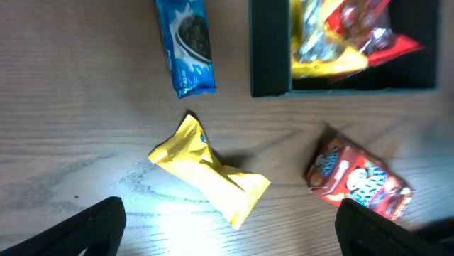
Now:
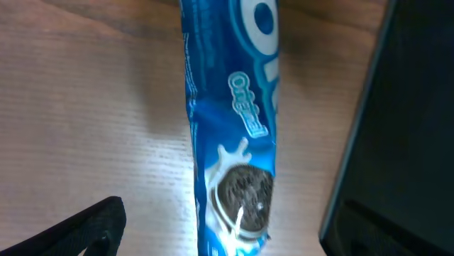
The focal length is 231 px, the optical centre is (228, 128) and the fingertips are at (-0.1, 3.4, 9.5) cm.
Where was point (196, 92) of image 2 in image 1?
out of view
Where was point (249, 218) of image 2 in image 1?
[199, 46]
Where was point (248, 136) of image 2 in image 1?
[189, 1]
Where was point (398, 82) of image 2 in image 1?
out of view
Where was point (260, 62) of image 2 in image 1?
out of view
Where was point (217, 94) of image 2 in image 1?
out of view
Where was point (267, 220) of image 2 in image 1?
[210, 53]
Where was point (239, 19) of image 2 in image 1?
out of view
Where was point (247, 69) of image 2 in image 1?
out of view
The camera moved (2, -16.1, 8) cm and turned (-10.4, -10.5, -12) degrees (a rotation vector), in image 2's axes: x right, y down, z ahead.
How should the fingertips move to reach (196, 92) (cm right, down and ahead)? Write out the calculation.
In image 1: out of view, so can't triangulate
Depth ≈ 10.8 cm
Right of the camera = (x − centre x) × depth / focal length = (196 − 228) × 10.8 / 231 = -1.5 cm
Down from the camera = (y − centre y) × depth / focal length = (92 − 128) × 10.8 / 231 = -1.7 cm
Offset = (right, down, depth) − fingertips = (-1.5, -1.7, 10.8) − (-0.1, 3.4, 9.5) = (-1.4, -5.1, 1.3) cm
If I closed now, would that point be between the fingertips? no
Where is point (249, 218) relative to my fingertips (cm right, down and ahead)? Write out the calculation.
In image 1: (199, 46)
Lens distortion: small
Corrected for the turn = (199, 46) rotated by (10.4, 10.5, 12) degrees = (265, -5)
Disparity in y = -5 − 218 = -223 px
Pixels from centre = -5 − 128 = -133 px
Depth = (focal length × move down − pixels from centre × move ahead) / disparity = (231 × (-16.1) − (-133) × 8) / (-223) = (-3719.1 − (-1064)) / (-223) = -2655.1 / (-223) = 11.9 cm
Right of the camera = (x − centre x) × depth / focal length = (249 − 228) × 11.9 / 231 = 1.1 cm
Down from the camera = (y − centre y) × depth / focal length = (218 − 128) × 11.9 / 231 = 4.6 cm
Offset = (right, down, depth) − fingertips = (1.1, 4.6, 11.9) − (-0.1, 3.4, 9.5) = (1.2, 1.2, 2.4) cm
If I closed now, would that point be between the fingertips? no
